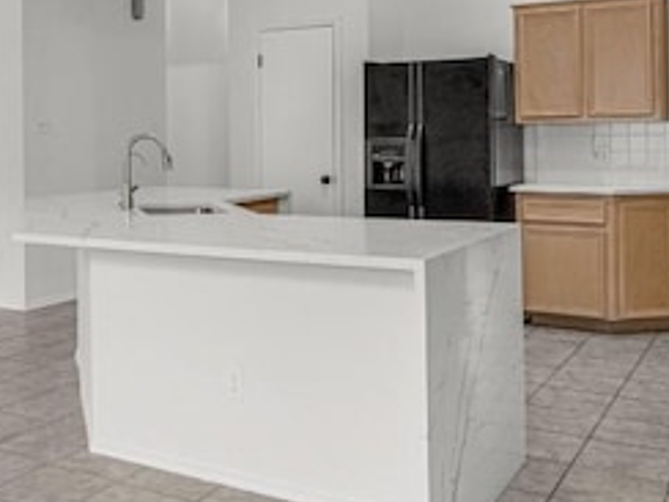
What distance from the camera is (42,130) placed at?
6465 mm

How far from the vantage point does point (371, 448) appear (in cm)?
311

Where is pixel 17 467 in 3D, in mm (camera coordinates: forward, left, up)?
(3508, 1222, -825)

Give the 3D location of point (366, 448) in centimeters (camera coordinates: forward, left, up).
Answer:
(312, -9, -63)

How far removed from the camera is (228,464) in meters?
3.38

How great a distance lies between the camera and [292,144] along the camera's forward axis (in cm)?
659

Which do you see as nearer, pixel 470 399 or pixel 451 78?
pixel 470 399

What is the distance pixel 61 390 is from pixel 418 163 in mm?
2706

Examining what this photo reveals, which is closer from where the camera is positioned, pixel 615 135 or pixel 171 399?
pixel 171 399

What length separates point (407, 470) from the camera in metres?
3.06

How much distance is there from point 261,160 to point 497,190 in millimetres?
1749

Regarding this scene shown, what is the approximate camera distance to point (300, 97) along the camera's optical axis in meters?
6.52

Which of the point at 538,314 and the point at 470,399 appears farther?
the point at 538,314

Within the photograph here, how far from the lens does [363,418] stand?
3091 millimetres

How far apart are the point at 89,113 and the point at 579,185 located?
366 cm

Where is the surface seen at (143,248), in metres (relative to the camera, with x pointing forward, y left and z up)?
(3.17, 0.67, 0.01)

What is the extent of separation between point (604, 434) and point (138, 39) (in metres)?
5.03

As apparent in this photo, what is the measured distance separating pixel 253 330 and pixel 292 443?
0.40m

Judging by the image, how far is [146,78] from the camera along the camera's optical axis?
7551mm

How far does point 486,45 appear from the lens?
260 inches

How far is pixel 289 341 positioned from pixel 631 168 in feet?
12.7
